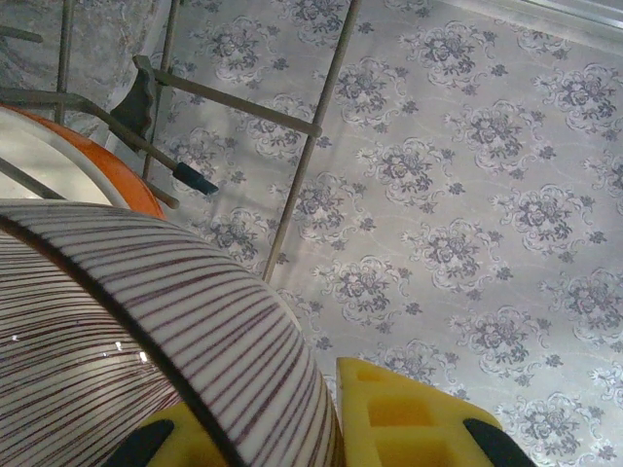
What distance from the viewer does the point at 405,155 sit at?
1.147 ft

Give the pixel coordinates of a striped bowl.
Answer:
[146,321]

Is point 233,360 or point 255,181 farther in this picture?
point 255,181

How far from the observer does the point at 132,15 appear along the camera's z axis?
26.1 centimetres

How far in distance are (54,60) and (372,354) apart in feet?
1.04

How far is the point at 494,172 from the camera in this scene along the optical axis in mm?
343

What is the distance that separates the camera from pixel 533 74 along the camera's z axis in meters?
0.34

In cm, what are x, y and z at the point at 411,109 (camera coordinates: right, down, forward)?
(9.1, -11.5, 35.1)

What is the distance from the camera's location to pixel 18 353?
0.12 meters

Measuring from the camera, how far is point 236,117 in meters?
0.36

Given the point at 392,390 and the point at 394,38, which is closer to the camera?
the point at 392,390

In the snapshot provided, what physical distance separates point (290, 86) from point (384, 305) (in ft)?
0.73

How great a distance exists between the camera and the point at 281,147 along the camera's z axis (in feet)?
1.18

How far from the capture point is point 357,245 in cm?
34.9

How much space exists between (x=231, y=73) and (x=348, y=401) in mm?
358

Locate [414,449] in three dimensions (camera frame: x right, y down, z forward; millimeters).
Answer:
(16, 33, 58)

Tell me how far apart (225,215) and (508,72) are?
0.960 ft

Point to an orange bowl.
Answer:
[117, 180]
